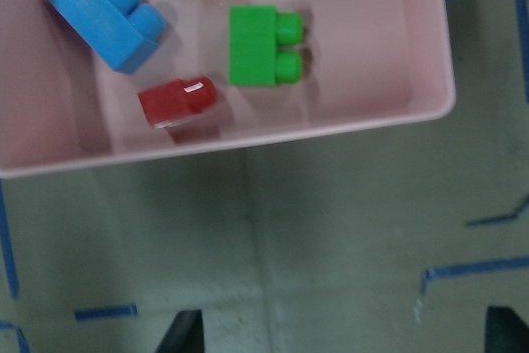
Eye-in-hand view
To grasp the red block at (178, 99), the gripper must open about 3.1 centimetres.
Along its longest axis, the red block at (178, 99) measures 6.0 centimetres.
